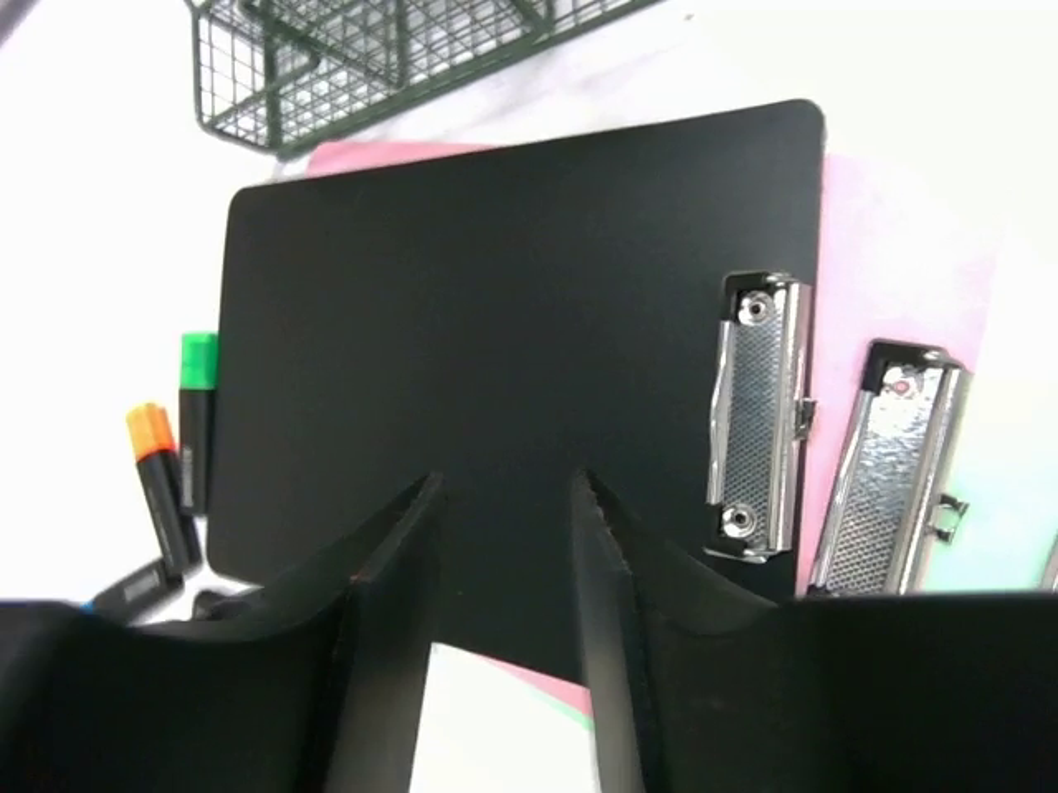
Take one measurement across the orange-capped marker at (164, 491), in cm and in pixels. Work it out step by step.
Real size ≈ 10.3 cm
Edge pixels: (144, 406), (185, 574)
Size in the image = √((185 - 144)² + (574 - 406)²) = 173 px
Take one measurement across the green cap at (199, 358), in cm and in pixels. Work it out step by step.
Real size ≈ 3.1 cm
Edge pixels: (198, 389), (200, 333)
Size in the image = √((200 - 198)² + (389 - 333)²) = 56 px
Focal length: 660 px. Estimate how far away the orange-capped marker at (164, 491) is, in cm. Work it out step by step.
Depth = focal length · real size / size in the image = 660 · 10.3 / 173 = 39.3 cm
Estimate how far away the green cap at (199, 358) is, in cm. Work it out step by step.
Depth = focal length · real size / size in the image = 660 · 3.1 / 56 = 36.5 cm
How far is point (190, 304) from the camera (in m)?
0.39
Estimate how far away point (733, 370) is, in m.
0.22
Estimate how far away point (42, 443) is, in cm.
47.7
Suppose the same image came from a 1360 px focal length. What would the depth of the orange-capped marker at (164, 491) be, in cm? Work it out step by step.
Depth = focal length · real size / size in the image = 1360 · 10.3 / 173 = 81.0 cm
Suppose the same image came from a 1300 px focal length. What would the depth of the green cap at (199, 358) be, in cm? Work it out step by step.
Depth = focal length · real size / size in the image = 1300 · 3.1 / 56 = 72.0 cm
